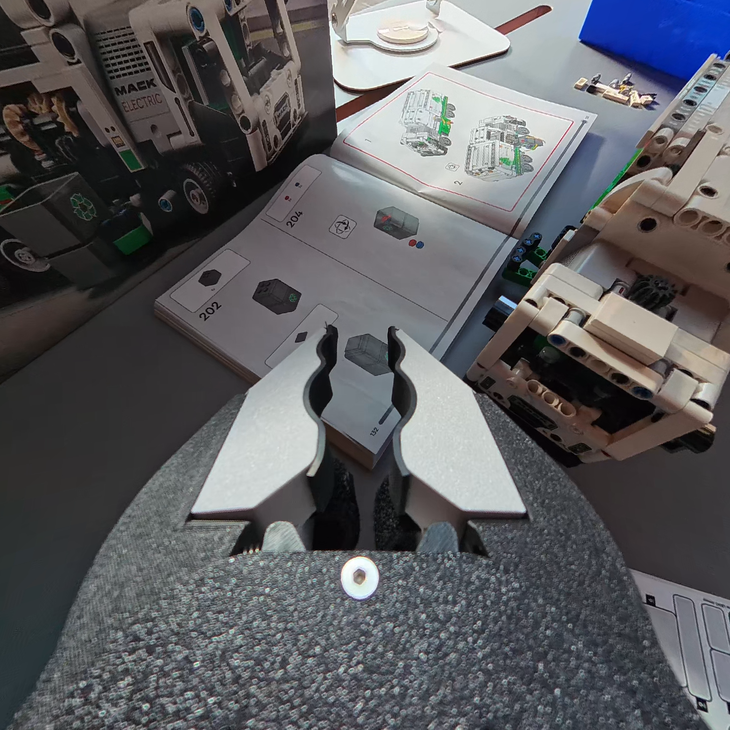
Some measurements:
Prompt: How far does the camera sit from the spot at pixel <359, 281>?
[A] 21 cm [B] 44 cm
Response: [A]

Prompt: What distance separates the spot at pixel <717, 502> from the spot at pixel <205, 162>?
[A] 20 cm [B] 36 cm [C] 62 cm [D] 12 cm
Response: [B]

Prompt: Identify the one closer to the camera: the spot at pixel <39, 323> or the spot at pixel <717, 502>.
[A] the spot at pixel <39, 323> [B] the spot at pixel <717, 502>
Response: [B]

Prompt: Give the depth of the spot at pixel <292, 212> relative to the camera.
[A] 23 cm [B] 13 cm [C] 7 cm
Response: [A]

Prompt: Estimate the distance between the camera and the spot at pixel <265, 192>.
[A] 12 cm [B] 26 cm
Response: [B]

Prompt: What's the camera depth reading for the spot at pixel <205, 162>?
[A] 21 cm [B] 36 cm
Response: [A]

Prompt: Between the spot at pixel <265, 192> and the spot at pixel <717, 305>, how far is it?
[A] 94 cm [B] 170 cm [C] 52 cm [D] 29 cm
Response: [D]

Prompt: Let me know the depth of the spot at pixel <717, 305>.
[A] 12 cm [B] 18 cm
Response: [A]

